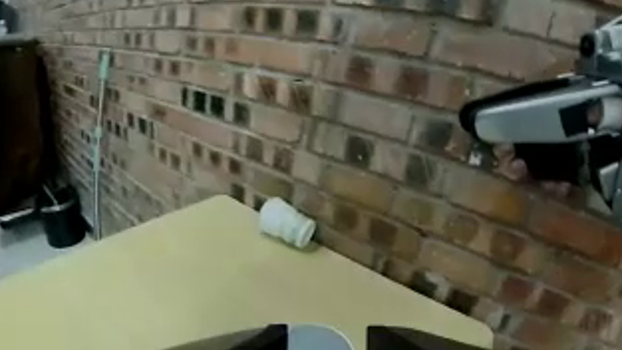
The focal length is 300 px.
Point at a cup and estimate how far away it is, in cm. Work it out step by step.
Location: (293, 227)
Edge pixels: (261, 212), (313, 233)
Size in pixels = sqrt((313 - 261)^2 + (233 - 212)^2) = 56 px
True size: about 9.9 cm
Depth = focal length * true size / size in pixels = 300 * 9.9 / 56 = 53.0 cm
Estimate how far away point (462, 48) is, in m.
0.351
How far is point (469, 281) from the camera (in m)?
0.432
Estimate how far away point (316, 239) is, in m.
0.568
